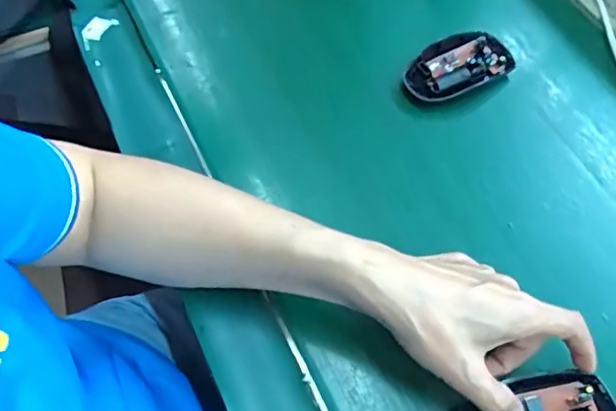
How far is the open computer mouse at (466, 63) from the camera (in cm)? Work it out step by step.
Endpoints: (403, 90), (504, 45)
Physical span ≈ 9.8 cm
Span in pixels = √((504 - 403)² + (90 - 45)²) = 111 px
Focal length ≈ 540 px
Distance = focal length · physical span / span in pixels = 540 · 9.8 / 111 = 47.7 cm
